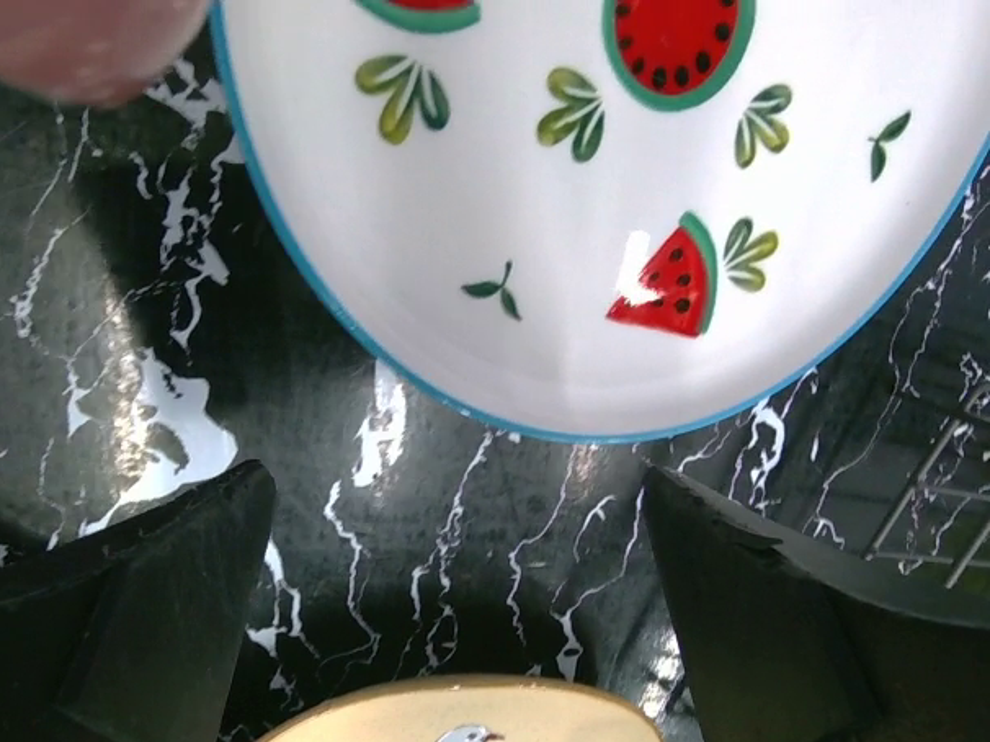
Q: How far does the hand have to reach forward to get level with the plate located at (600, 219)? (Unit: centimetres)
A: 6.3 centimetres
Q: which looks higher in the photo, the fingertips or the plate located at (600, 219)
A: the plate located at (600, 219)
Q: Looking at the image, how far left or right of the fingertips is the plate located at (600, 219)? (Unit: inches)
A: 1.4 inches to the right
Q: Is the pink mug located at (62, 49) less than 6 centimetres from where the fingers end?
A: no
